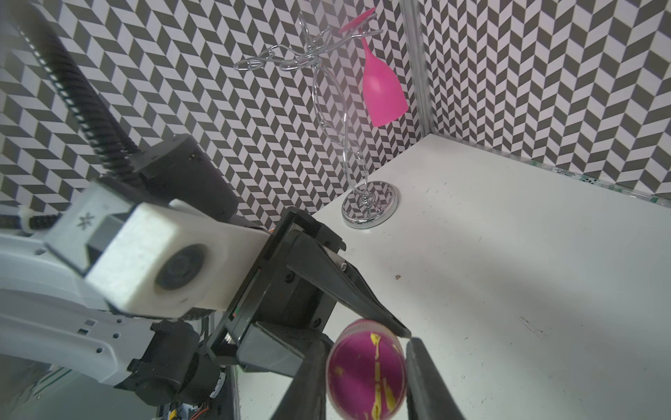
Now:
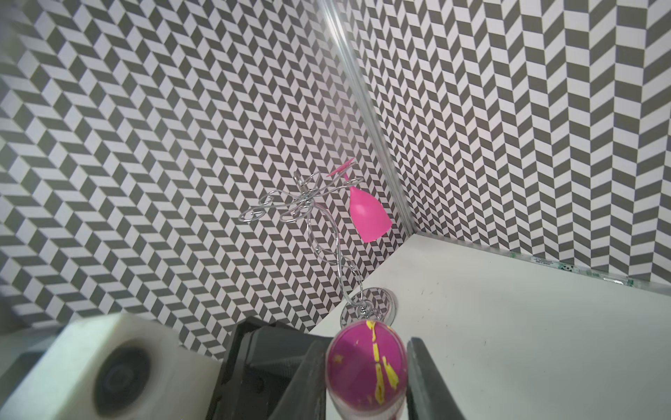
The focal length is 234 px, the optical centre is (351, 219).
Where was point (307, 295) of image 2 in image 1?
[311, 181]
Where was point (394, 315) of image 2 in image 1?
[395, 208]
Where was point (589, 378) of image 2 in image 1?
[573, 276]
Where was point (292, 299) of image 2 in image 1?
[296, 182]
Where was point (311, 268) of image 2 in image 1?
[317, 154]
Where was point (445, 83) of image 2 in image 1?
out of view
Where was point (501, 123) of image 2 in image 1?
out of view
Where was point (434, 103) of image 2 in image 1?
out of view
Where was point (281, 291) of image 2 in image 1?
[285, 172]
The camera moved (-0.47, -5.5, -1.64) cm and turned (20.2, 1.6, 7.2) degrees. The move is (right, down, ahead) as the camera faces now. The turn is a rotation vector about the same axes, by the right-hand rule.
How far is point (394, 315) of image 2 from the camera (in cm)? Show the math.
In image 1: (395, 208)
Lens distortion: small, but non-square pixels can throw off triangulation
Estimated depth ≈ 54.7 cm
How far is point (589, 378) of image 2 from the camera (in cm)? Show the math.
In image 1: (573, 276)
Lens distortion: small, but non-square pixels can throw off triangulation
Estimated depth ≈ 32.0 cm
